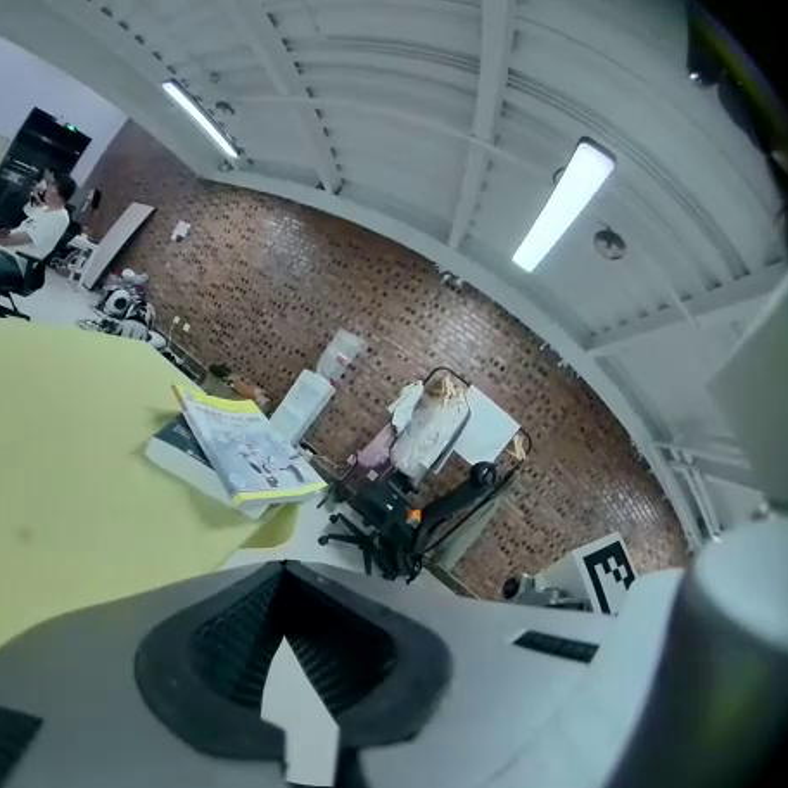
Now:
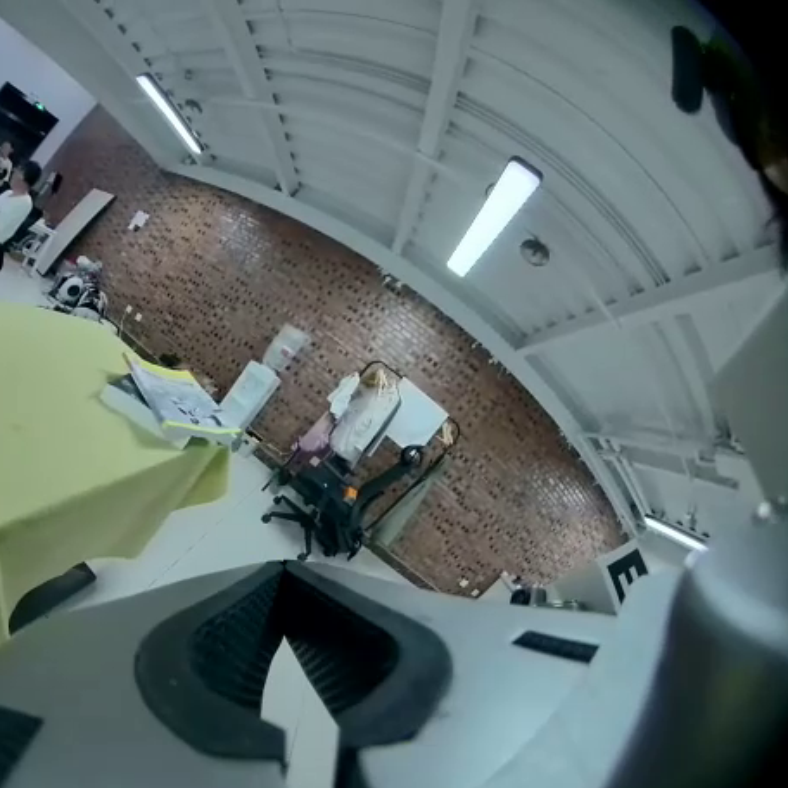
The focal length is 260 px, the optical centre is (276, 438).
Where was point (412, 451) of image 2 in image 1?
[483, 470]
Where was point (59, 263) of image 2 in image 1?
[105, 277]
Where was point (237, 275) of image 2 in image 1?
[285, 280]
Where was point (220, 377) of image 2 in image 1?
[271, 387]
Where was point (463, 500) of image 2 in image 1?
[531, 518]
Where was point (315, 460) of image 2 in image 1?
[373, 474]
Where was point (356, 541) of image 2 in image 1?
[417, 564]
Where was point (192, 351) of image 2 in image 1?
[242, 360]
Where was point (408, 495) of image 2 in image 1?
[475, 514]
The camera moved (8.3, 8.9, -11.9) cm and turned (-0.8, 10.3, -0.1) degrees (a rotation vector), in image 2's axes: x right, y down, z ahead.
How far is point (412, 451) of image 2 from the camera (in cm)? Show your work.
Same point in image 1: (483, 470)
Lens distortion: too large to triangulate
Depth ≈ 167.7 cm
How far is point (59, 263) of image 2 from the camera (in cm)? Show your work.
Same point in image 1: (105, 277)
Lens distortion: too large to triangulate
Depth ≈ 295.0 cm
